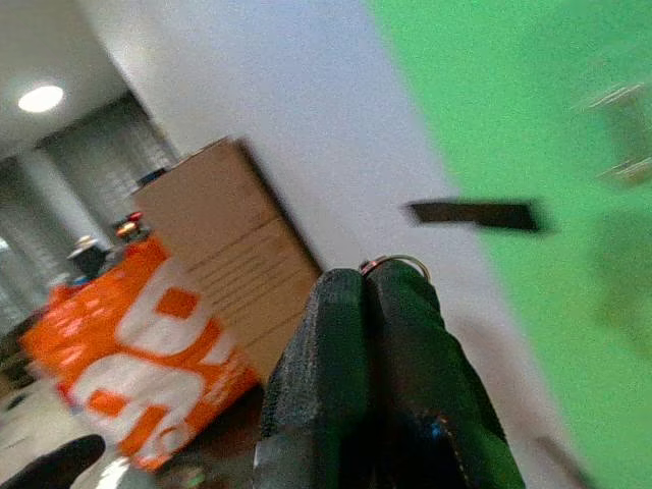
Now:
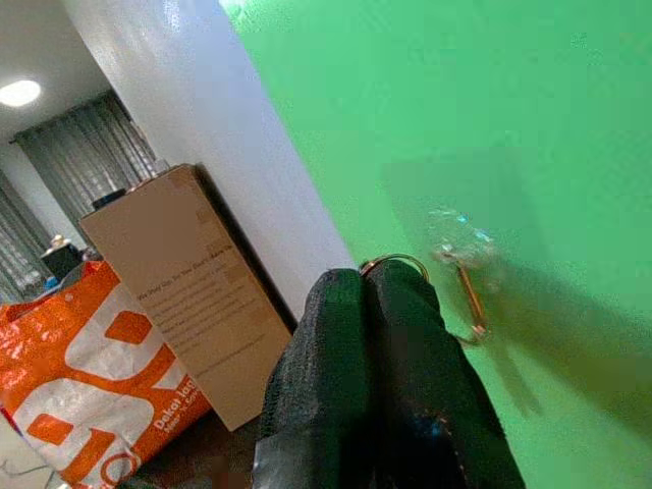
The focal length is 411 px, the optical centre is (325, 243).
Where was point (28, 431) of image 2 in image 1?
[86, 405]
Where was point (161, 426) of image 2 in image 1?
[211, 399]
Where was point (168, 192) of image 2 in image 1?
[213, 165]
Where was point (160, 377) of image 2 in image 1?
[207, 352]
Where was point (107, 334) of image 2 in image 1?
[156, 310]
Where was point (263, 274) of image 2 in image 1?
[306, 245]
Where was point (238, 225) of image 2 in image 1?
[281, 197]
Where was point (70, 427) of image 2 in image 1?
[125, 401]
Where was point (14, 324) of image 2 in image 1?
[69, 303]
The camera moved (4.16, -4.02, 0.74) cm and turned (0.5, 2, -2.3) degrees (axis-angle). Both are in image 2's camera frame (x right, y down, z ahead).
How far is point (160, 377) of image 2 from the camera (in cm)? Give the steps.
Match in image 1: (207, 352)
Lens distortion: small
Without the rotation = (207, 352) rotated by (-0.5, -2, 2.3) degrees = (187, 352)
Disparity in x = 187 - 160 = 27 px
Pixels from centre = 187 - 325 = -138 px
Depth = (focal length * move right - pixels from centre * move ahead) / disparity = (411 * 4.16 - (-138) * 0.74) / 27 = (1709.76 - (-102.12)) / 27 = 1811.88 / 27 = 67.1 cm
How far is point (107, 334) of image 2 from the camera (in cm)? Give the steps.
Match in image 1: (156, 310)
Lens distortion: small
Without the rotation = (156, 310) rotated by (-0.5, -2, 2.3) degrees = (136, 307)
Disparity in x = 136 - 107 = 29 px
Pixels from centre = 136 - 325 = -189 px
Depth = (focal length * move right - pixels from centre * move ahead) / disparity = (411 * 4.16 - (-189) * 0.74) / 29 = (1709.76 - (-139.86)) / 29 = 1849.62 / 29 = 63.8 cm
